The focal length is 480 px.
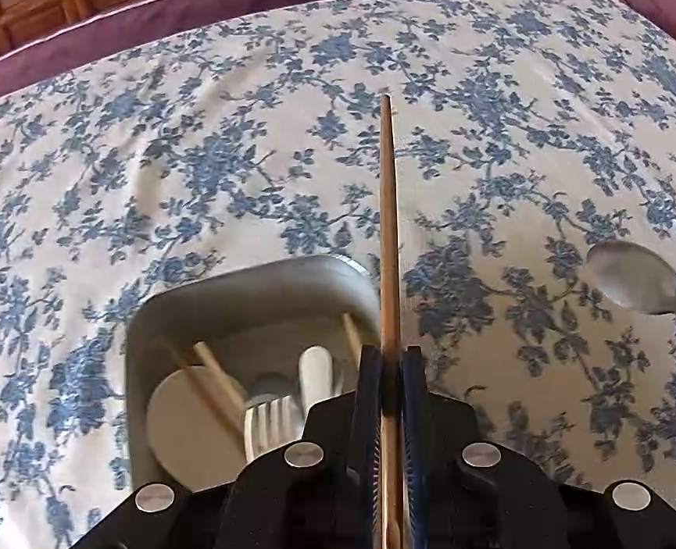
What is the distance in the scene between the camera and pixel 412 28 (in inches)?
18.73

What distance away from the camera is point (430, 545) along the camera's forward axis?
6.9 cm

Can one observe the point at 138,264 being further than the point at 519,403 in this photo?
Yes

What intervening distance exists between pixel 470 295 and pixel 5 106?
620 millimetres

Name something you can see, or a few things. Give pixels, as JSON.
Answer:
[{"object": "single wooden chopstick", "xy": [388, 219]}]

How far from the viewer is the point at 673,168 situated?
1.037 feet

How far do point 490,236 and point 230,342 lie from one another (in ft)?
0.566

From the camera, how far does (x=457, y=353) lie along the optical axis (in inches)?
9.90

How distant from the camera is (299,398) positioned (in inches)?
8.67

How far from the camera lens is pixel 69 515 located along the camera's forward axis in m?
0.215

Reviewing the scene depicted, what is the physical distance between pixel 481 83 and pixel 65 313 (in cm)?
39.4

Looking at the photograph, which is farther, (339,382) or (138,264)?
(138,264)

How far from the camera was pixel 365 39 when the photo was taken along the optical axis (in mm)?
469

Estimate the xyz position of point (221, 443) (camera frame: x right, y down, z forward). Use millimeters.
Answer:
(-56, 79, 212)

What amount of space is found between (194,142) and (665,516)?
0.407 meters

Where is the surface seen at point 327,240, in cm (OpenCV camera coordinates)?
(-0.7, -2.2, 30.9)

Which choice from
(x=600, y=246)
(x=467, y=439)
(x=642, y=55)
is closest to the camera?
(x=467, y=439)

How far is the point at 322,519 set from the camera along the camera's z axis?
0.245 ft
